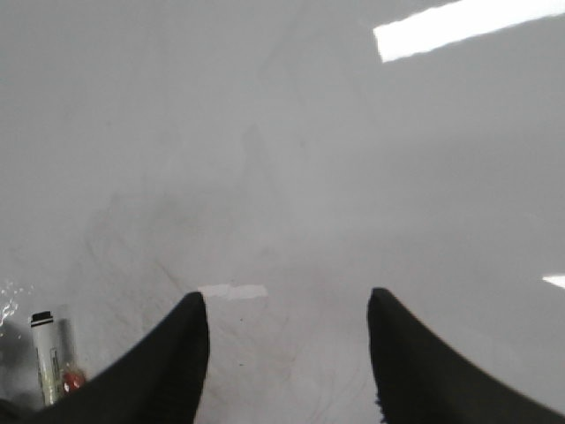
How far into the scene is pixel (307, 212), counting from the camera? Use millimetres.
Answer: approx. 270 mm
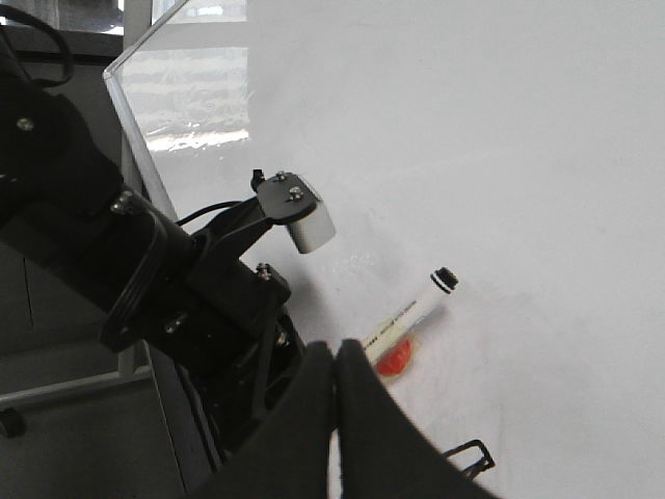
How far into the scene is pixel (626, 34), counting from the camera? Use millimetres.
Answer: approx. 351 mm
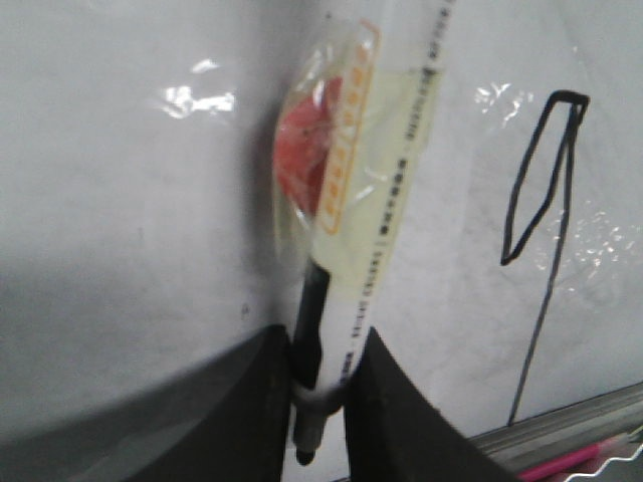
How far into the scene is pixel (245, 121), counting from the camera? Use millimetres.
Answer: approx. 106 mm
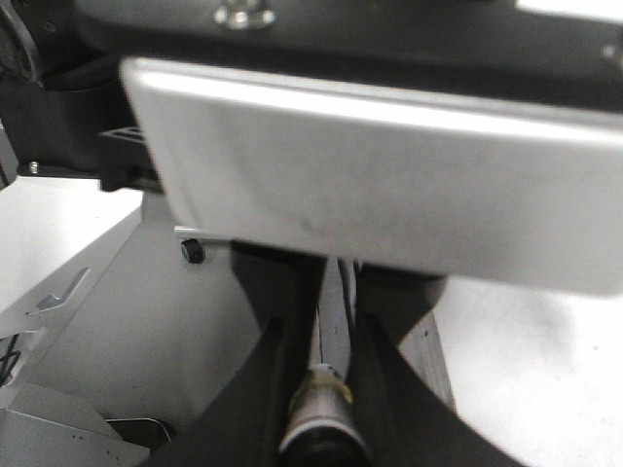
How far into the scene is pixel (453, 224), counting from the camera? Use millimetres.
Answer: approx. 61 mm
